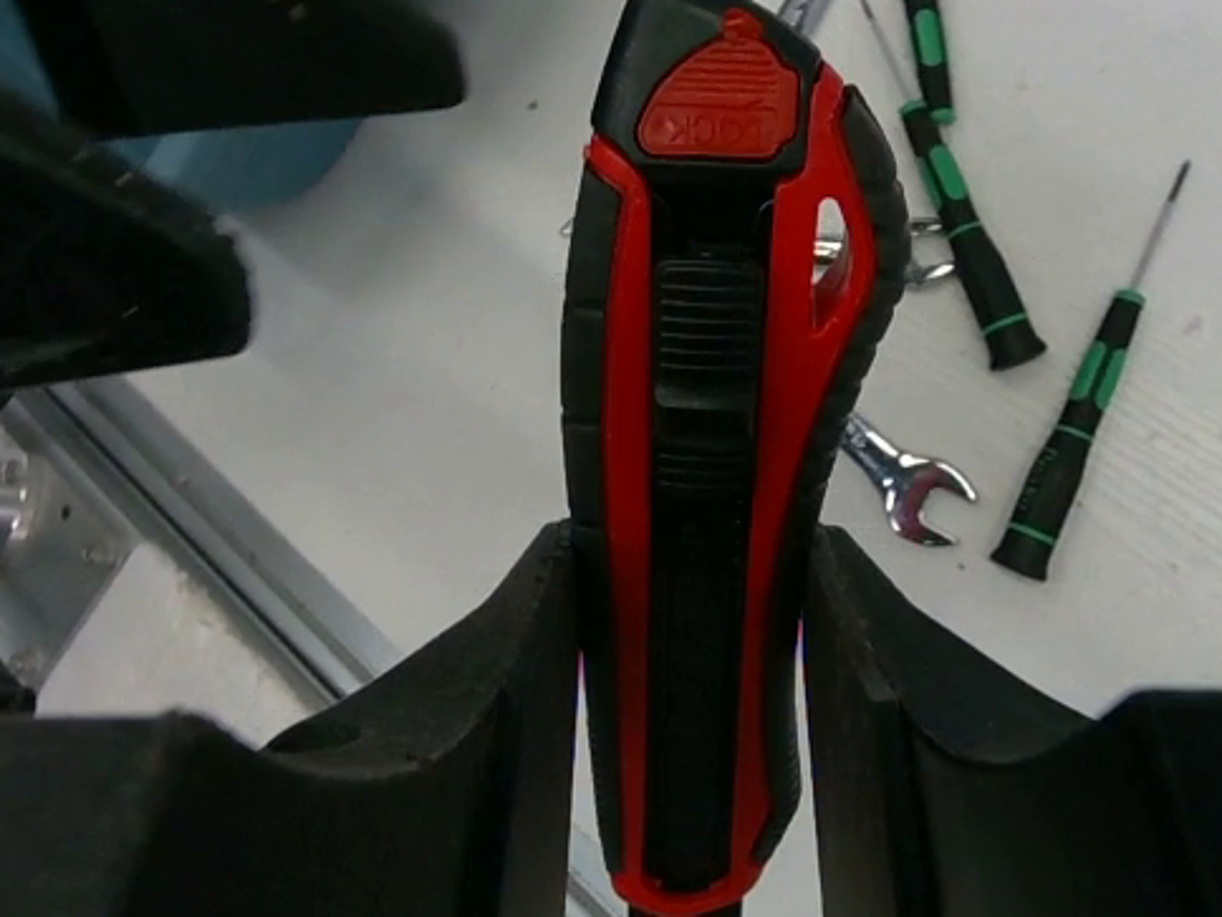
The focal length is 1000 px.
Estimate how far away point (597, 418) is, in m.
0.121
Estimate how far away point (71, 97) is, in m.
0.176
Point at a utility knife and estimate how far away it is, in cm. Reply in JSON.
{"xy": [703, 463], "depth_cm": 12.2}
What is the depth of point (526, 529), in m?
0.377
